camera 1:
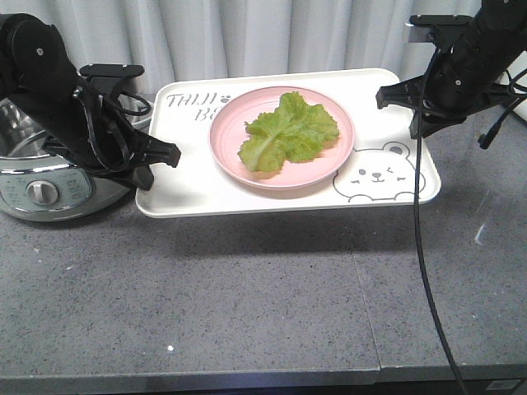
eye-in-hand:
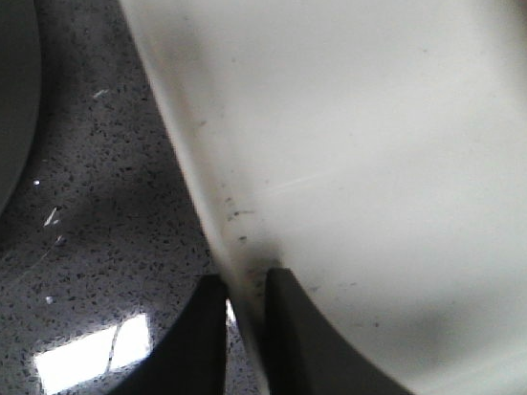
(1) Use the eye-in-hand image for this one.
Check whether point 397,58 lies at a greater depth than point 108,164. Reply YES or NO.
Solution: NO
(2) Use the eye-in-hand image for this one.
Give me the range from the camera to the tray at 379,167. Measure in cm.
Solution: It's roughly 12.3 cm from the lens.
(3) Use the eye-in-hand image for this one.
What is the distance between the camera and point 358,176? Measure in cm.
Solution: Estimated at 12.3 cm.
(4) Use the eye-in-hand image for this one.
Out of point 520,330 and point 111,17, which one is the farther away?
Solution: Point 111,17 is the farther one.
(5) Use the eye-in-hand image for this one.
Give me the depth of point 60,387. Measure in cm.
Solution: 22.9 cm, roughly.
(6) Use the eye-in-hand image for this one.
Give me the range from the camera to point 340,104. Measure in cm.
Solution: It's 12.1 cm away.
